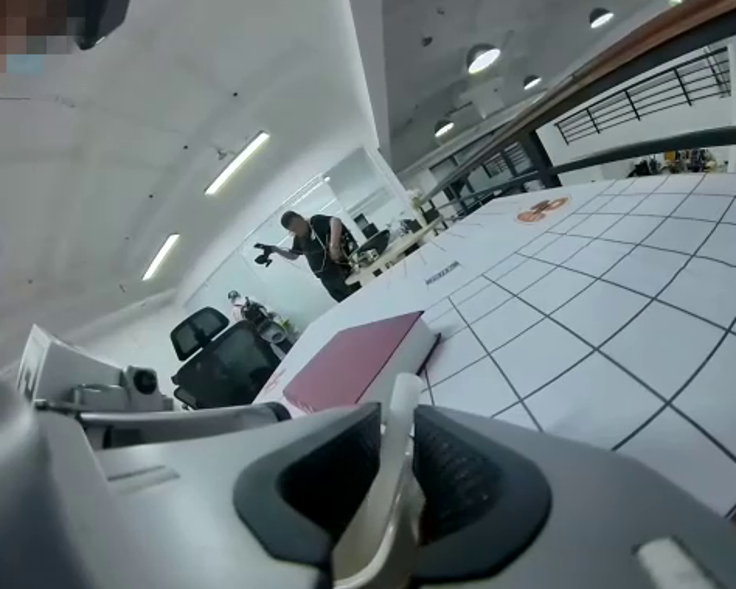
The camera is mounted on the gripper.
(1) At what distance from the camera does the spot at [424, 348] appear?
Solution: 0.27 metres.
(2) Find the depth of the spot at [308, 157].
Solution: 3.67 metres.
(3) I need to know: is the spot at [388, 126] nearer the camera than the spot at [317, 171] is?
Solution: Yes.
(4) Estimate the distance from the camera to the spot at [247, 275].
Solution: 4.48 metres.
